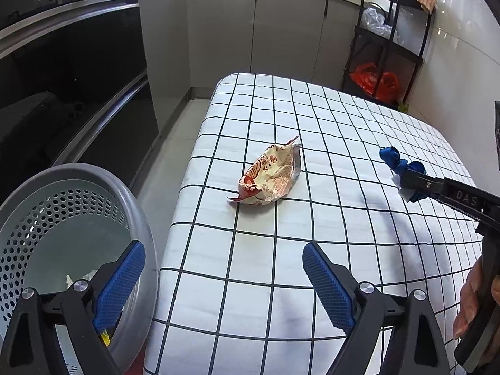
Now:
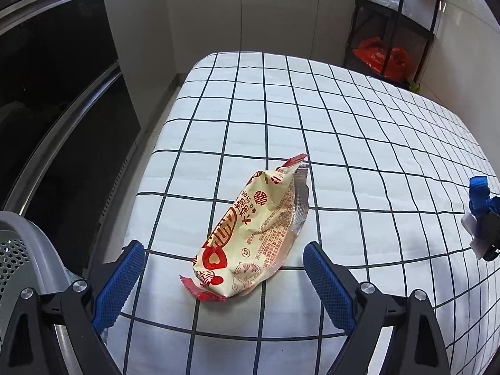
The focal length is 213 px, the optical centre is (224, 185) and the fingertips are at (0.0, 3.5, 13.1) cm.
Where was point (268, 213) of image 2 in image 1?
[277, 167]
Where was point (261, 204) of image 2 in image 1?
[273, 162]
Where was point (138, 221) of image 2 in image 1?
[195, 171]
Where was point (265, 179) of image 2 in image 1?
[276, 148]
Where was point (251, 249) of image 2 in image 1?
[268, 185]
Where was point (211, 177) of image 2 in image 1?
[241, 150]
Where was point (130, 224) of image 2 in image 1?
[187, 174]
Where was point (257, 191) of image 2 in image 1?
[271, 155]
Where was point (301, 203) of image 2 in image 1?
[296, 166]
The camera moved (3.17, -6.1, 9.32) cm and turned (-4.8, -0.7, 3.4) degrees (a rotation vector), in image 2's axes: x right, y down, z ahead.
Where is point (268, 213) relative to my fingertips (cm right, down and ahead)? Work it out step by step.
Same point in image 1: (277, 167)
Lens distortion: small
With the camera's turn undone = (277, 167) rotated by (4.8, 0.7, -3.4) degrees = (279, 146)
Parallax in y = 146 - 213 = -67 px
Pixels from centre = 146 - 185 = -39 px
Depth = (focal length · move down - pixels from centre · move ahead) / parallax = (213 · (-6.1) - (-39) · 9.32) / (-67) = (-1299.3 - (-363.48)) / (-67) = -935.82 / (-67) = 14.0 cm
Right of the camera = (x - centre x) · depth / focal length = (268 - 224) · 14.0 / 213 = 2.9 cm
Down from the camera = (y - centre y) · depth / focal length = (213 - 185) · 14.0 / 213 = 1.8 cm
From the fingertips = (right, down, depth) - fingertips = (2.9, 1.8, 14.0) - (0.0, 3.5, 13.1) = (2.9, -1.7, 0.9) cm
Would closing now pinch that exact spot? maybe
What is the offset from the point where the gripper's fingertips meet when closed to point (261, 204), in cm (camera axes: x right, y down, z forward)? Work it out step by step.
Same point in image 1: (273, 162)
Lens distortion: small
With the camera's turn undone = (273, 162) rotated by (4.8, 0.7, -3.4) degrees = (274, 141)
Parallax in y = 141 - 204 = -63 px
Pixels from centre = 141 - 185 = -44 px
Depth = (focal length · move down - pixels from centre · move ahead) / parallax = (213 · (-6.1) - (-44) · 9.32) / (-63) = (-1299.3 - (-410.08)) / (-63) = -889.22 / (-63) = 14.1 cm
Right of the camera = (x - centre x) · depth / focal length = (261 - 224) · 14.1 / 213 = 2.4 cm
Down from the camera = (y - centre y) · depth / focal length = (204 - 185) · 14.1 / 213 = 1.3 cm
From the fingertips = (right, down, depth) - fingertips = (2.4, 1.3, 14.1) - (0.0, 3.5, 13.1) = (2.4, -2.2, 1.0) cm
Would closing now pinch that exact spot? no
